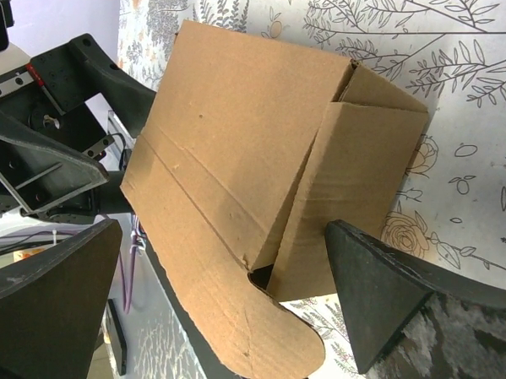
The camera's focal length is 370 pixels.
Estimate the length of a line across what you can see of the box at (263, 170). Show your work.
True size ≈ 14.1 cm
Endpoints: (198, 328), (314, 49)
Size in the image = sqrt((314 - 198)^2 + (328 - 49)^2) = 302 px
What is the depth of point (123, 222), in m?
0.662
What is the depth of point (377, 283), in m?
0.100
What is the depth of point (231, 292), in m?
0.165
